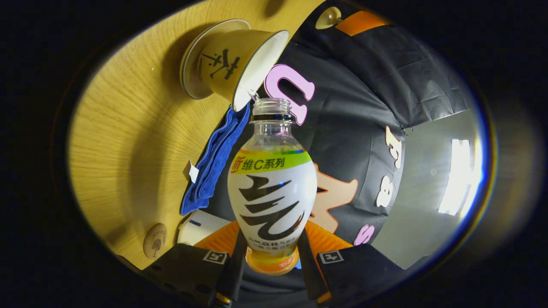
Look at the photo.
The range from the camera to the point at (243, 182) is seventy millimetres.
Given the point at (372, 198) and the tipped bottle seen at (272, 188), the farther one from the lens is the point at (372, 198).
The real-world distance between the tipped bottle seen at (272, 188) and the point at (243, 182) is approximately sixteen millimetres.
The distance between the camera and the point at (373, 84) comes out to eight hundred twenty-seven millimetres.
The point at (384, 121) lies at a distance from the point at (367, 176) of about five hundred eighty-three millimetres.
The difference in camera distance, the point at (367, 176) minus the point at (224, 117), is three hundred eighty millimetres.
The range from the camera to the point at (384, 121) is eight hundred thirty-four millimetres.
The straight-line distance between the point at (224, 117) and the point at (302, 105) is four hundred eighty millimetres.
